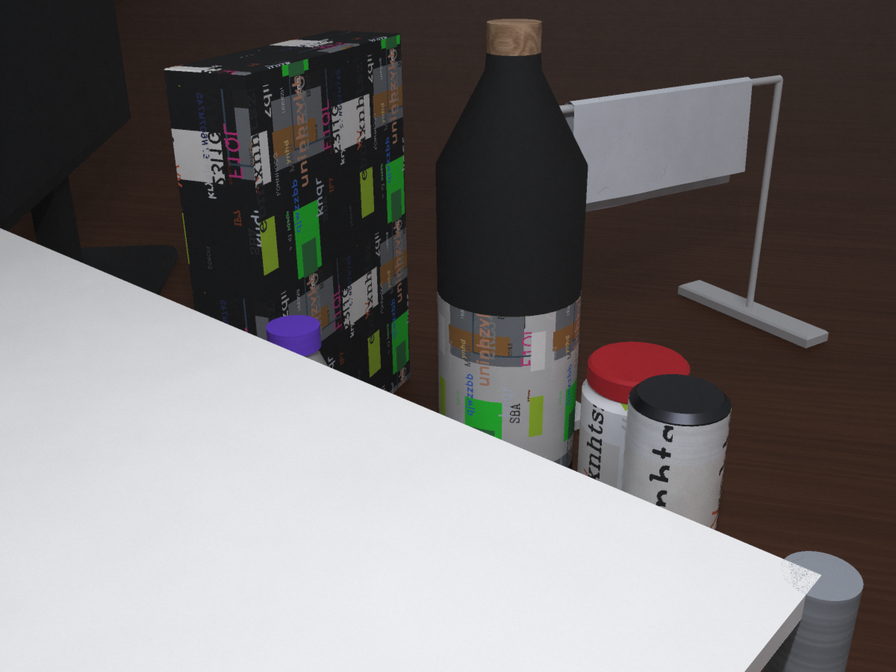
Range to the surface at (190,393)?
(A) 0.148 metres
(B) 0.301 metres
(B)
Which of these is closer to the viewer: the box at (299,193) or the bottle at (511,253)?
(A) the box
(B) the bottle
(B)
Compared to the surface at (124,355), how much farther from the lens is the surface at (498,244)?
(A) 0.196 metres
(B) 0.317 metres
(C) 0.121 metres
(D) 0.075 metres
(A)
How far into the scene is the surface at (608,387), counting from the camera?
(A) 0.914 metres
(B) 0.328 metres
(C) 0.197 metres
(D) 0.548 metres
(D)
How far apart, point to point, are the surface at (559,320) and the bottle at (511,253)?
(A) 0.055 metres
(B) 0.141 metres
(C) 0.226 metres
(D) 0.088 metres
(A)
Need to know how much deeper the surface at (165,281) is than the surface at (506,118).
(A) 2.474 metres
(B) 1.460 metres
(C) 0.509 metres
(D) 0.862 metres
(C)
